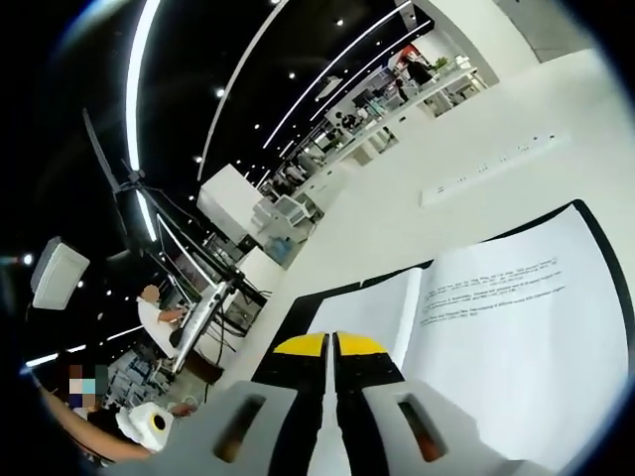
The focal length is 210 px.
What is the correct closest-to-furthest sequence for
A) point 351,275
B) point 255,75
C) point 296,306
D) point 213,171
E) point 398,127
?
point 351,275, point 296,306, point 398,127, point 255,75, point 213,171

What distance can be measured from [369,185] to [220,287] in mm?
516

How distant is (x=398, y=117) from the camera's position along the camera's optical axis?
177.7 centimetres

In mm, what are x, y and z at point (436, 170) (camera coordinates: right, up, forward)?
(223, 147, 365)

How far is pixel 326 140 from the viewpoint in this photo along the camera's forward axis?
15.381ft

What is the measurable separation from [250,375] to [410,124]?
2.277m

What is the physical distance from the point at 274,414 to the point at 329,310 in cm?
26.3

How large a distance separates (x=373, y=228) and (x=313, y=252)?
22.4 cm

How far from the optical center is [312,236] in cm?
70.7

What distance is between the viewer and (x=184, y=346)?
0.367 m

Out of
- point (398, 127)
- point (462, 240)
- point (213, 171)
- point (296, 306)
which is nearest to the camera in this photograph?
point (462, 240)

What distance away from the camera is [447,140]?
0.417 metres

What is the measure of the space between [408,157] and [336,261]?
0.393 metres

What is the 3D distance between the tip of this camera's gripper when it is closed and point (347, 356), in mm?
41

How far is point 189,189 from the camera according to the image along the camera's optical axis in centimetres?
379.5

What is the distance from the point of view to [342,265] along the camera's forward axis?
15.27 inches

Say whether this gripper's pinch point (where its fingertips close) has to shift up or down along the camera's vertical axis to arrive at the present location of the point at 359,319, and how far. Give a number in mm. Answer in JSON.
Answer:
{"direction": "down", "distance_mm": 30}

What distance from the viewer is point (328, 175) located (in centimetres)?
252.9

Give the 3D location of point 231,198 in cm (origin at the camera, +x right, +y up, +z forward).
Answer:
(-202.0, 93.4, 410.4)

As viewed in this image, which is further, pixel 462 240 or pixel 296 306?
pixel 296 306

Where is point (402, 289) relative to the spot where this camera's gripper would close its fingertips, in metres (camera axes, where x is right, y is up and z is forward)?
(0.078, 0.012, 0.086)

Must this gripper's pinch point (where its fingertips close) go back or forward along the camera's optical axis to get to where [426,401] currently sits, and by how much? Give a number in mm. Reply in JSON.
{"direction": "back", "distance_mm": 77}

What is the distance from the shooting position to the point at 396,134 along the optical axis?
1.903 m

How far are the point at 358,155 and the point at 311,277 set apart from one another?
107.80 inches

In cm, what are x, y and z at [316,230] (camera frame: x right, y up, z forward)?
(-3.5, 4.1, 73.2)

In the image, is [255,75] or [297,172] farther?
[297,172]

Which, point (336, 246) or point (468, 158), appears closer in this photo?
point (468, 158)
